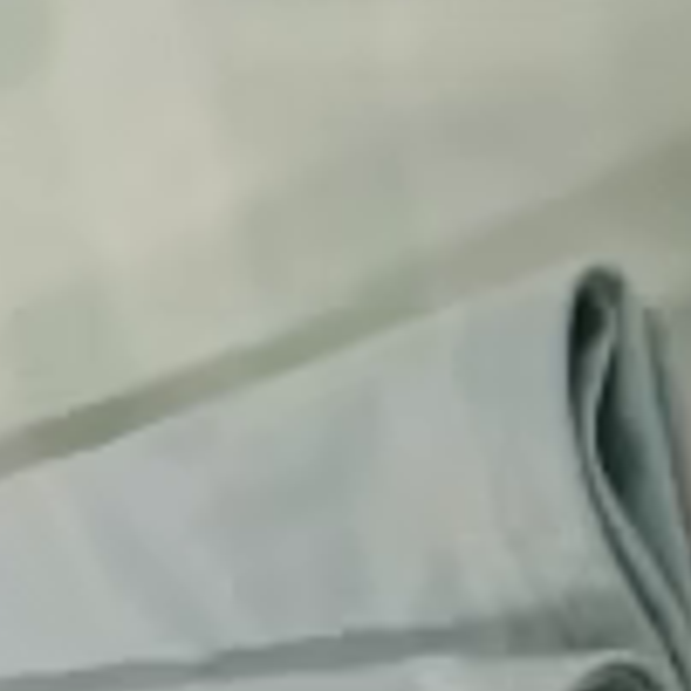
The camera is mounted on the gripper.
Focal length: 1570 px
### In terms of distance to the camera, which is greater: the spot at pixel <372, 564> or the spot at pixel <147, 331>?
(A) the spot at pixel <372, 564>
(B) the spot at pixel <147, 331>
(B)

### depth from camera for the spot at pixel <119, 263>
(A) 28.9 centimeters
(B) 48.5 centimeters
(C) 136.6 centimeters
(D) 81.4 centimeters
(A)

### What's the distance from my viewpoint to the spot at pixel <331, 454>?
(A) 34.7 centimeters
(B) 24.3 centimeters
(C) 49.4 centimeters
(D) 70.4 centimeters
(B)

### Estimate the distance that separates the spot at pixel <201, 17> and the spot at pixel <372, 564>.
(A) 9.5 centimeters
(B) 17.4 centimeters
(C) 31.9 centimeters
(A)

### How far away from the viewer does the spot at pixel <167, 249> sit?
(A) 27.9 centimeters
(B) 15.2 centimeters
(A)

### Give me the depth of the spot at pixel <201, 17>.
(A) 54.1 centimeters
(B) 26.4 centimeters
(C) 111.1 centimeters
(B)

